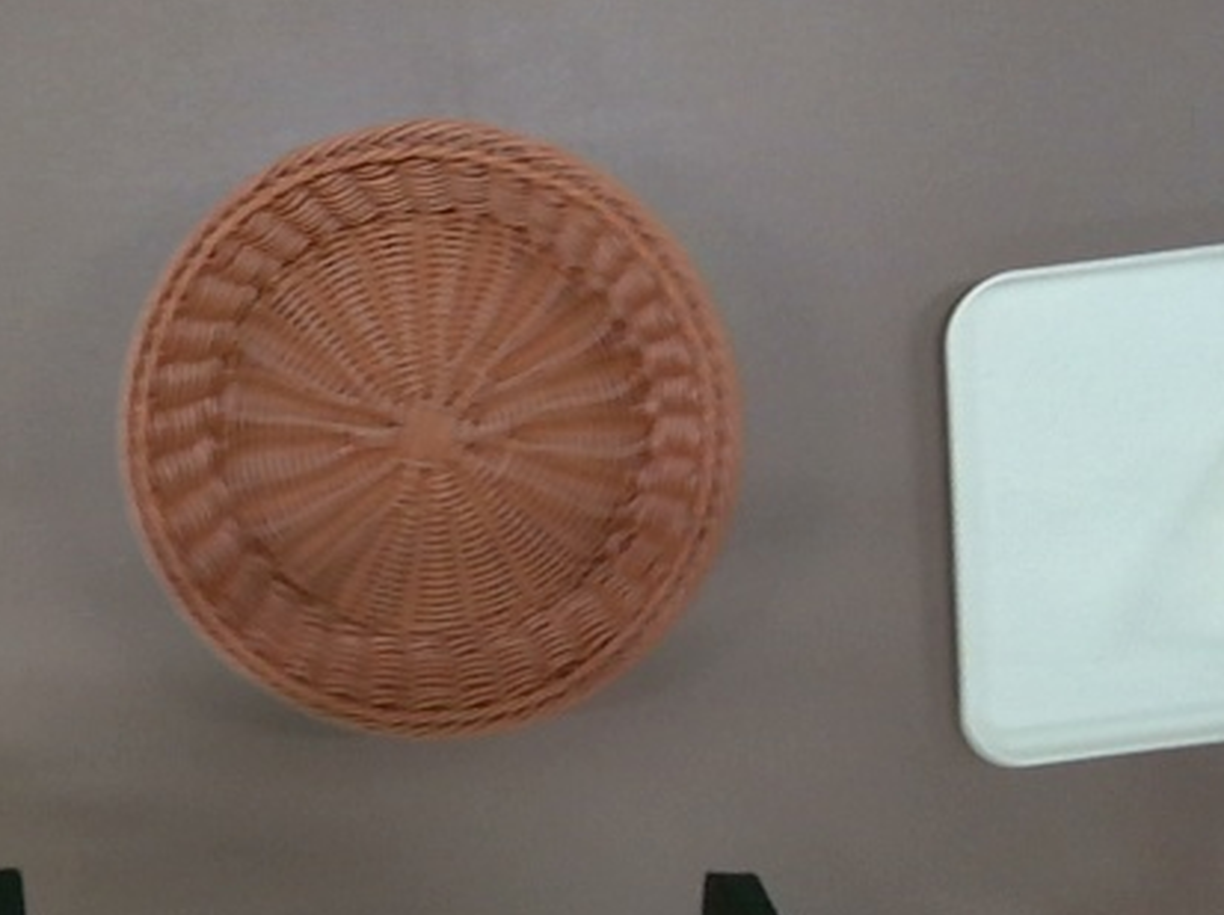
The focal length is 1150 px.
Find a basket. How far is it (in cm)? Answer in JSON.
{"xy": [434, 410], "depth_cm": 58.1}
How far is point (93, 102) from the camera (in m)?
0.566
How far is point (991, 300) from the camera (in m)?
0.581
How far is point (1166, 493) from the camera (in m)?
0.602
